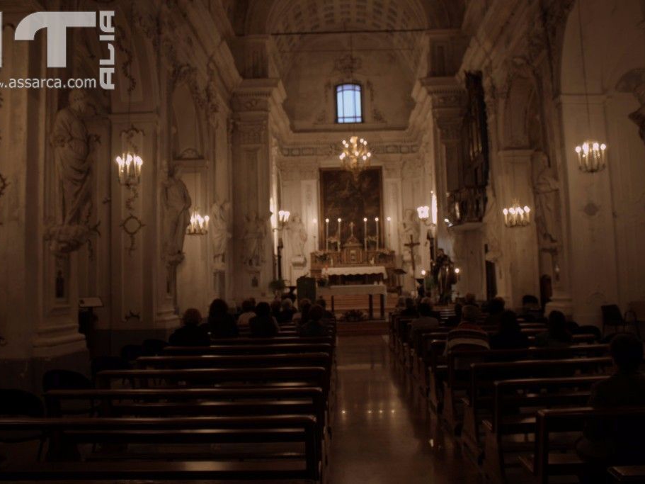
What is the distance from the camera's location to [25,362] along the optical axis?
21.2 ft

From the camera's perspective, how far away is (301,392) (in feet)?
12.5

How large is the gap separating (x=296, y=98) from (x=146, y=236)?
18.8 metres

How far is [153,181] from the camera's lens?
10.8 metres

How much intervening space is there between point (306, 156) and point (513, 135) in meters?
14.1

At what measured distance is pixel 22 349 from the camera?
6.50 m

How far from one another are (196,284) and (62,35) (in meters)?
8.36

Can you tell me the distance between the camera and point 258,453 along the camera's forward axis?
13.3ft

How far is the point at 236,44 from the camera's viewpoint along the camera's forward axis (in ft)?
67.5

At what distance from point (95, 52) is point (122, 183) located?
2.89m

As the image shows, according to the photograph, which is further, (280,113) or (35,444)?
(280,113)

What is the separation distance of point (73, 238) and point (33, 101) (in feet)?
5.24

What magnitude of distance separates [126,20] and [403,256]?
18679 mm

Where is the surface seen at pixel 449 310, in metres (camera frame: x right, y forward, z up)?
(3.12, 14.54, -1.67)

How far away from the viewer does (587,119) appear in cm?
1086

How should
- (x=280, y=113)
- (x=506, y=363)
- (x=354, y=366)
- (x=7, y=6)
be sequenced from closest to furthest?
1. (x=506, y=363)
2. (x=7, y=6)
3. (x=354, y=366)
4. (x=280, y=113)

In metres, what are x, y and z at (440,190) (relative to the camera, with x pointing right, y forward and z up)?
(4.12, 20.78, 1.81)

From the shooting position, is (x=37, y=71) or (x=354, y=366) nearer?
(x=37, y=71)

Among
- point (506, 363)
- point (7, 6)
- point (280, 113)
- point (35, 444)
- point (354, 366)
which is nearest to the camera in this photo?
point (506, 363)

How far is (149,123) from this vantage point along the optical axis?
35.7 feet

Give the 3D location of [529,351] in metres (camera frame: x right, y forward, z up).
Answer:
(1.90, 5.41, -1.00)

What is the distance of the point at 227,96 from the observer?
1967 centimetres
